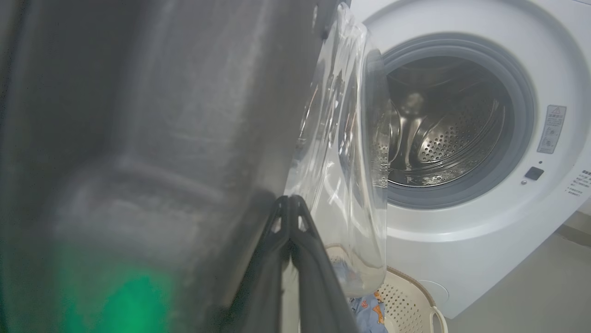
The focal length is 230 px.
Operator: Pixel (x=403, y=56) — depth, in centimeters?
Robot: 36.6 centimeters
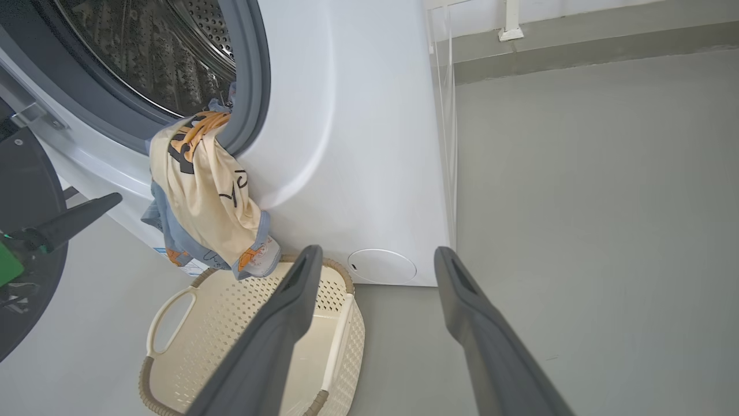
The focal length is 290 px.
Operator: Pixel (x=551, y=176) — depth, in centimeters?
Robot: 55.3 centimeters
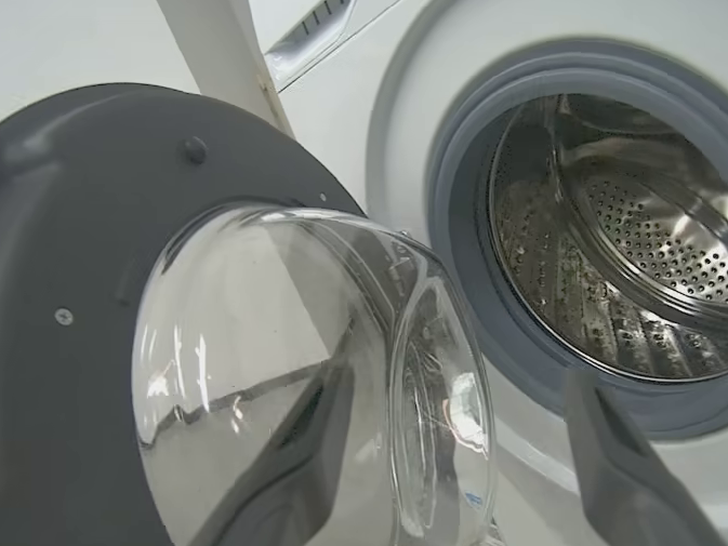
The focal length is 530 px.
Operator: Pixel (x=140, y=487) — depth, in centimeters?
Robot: 21.5 centimeters
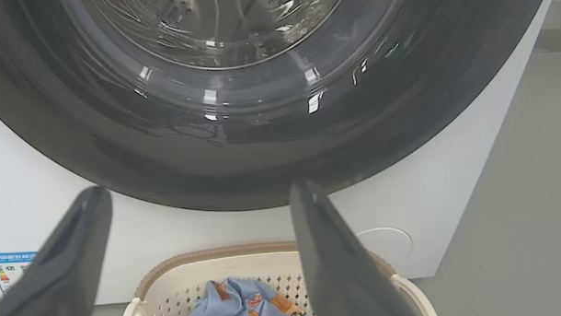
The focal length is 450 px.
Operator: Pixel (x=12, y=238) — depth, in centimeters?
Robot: 46.1 centimeters
